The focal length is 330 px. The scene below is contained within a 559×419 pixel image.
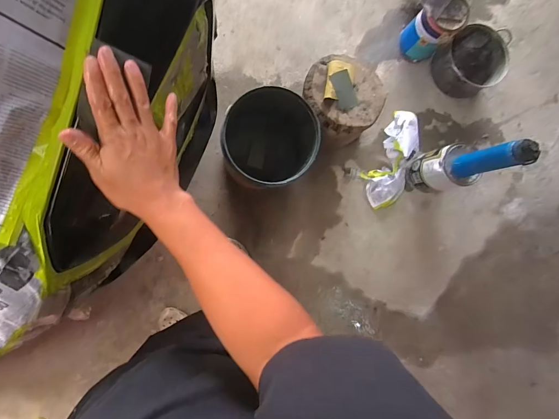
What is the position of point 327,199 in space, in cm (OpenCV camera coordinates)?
(18.4, -4.1, 133.7)

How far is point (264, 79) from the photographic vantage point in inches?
52.41

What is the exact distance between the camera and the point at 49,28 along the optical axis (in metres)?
0.278

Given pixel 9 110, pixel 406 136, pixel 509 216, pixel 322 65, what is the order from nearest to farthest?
pixel 9 110, pixel 322 65, pixel 406 136, pixel 509 216

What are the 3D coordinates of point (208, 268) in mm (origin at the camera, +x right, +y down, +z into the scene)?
(-75, 61, 334)

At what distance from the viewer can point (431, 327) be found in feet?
4.173

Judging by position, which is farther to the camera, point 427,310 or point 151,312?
point 427,310

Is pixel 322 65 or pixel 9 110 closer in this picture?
pixel 9 110

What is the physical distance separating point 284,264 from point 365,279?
14.37 inches

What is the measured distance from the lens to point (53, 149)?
310 millimetres

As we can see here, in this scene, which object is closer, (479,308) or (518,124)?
(479,308)

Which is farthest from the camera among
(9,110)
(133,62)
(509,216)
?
(509,216)

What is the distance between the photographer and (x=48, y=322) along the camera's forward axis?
1.247ft

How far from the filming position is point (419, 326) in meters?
1.305

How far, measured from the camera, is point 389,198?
1.366 m

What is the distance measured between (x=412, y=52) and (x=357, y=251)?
0.846 meters

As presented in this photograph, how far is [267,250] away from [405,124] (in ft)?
2.406

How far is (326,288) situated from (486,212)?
76.7cm

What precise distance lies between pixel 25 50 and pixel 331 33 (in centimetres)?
134.0

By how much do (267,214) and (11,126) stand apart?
1023mm

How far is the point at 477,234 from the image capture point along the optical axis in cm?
146.6

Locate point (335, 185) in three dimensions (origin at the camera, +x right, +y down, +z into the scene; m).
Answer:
(0.222, -0.100, 1.377)

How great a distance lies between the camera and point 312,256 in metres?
1.332
